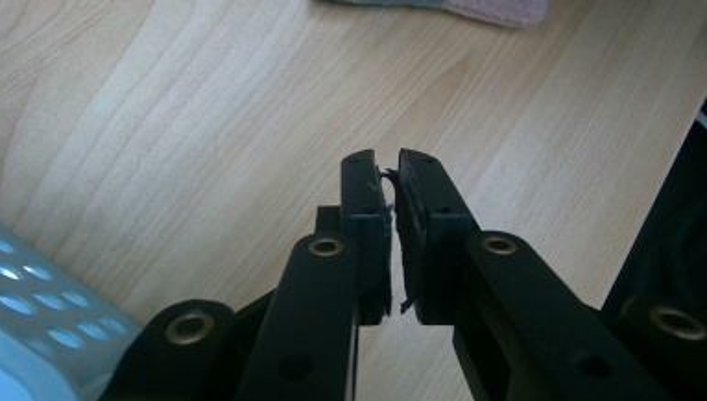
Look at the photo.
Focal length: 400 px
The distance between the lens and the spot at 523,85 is 20 centimeters.
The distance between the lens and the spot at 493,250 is 8 centimeters.
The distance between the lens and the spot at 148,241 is 16 centimeters.
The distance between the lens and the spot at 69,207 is 16 centimeters.
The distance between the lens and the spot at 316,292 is 7 centimeters.
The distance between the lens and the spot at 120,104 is 17 centimeters.
